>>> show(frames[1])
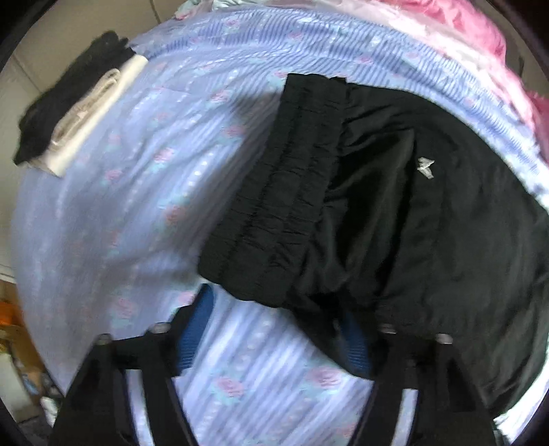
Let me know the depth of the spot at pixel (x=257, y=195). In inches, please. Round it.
4 inches.

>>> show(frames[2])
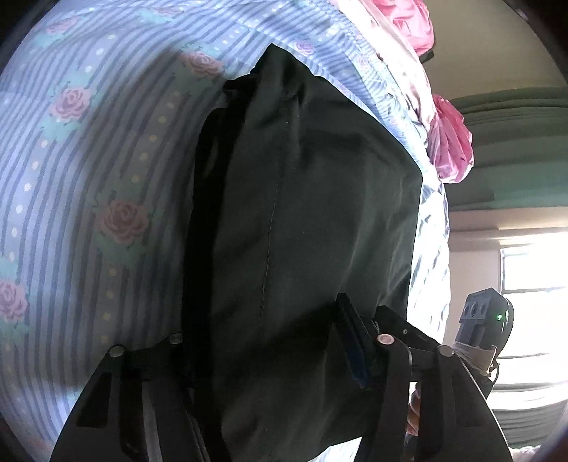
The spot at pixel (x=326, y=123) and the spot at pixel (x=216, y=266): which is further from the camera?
The spot at pixel (x=326, y=123).

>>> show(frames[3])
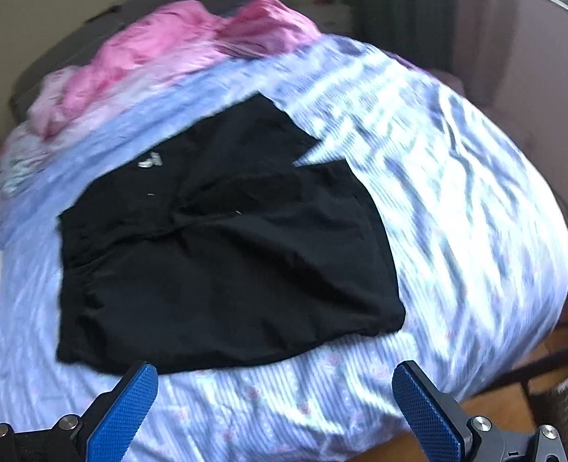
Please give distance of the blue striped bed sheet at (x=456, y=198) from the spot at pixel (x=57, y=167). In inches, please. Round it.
36 inches.

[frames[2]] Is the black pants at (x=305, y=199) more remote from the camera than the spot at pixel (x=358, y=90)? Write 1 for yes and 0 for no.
0

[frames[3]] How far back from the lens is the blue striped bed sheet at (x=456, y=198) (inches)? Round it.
15 inches.

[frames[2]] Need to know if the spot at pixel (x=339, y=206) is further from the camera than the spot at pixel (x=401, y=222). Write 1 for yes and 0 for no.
0

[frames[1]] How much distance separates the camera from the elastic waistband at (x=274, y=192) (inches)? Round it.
4 inches.

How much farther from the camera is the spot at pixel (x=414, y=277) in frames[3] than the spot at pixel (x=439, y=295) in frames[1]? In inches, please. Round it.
9 inches.

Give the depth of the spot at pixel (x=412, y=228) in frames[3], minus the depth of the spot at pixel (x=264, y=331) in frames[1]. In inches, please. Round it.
9 inches.

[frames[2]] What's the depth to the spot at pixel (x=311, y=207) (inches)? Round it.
4 inches.

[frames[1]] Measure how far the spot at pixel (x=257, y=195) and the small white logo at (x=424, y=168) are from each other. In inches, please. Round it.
5 inches.

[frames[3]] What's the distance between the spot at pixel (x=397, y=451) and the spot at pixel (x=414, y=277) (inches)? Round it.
24 inches.

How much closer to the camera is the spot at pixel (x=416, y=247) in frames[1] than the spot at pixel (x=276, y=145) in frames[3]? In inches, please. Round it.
15 inches.

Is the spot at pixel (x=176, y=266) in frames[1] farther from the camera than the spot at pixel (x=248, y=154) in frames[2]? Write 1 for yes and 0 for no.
1

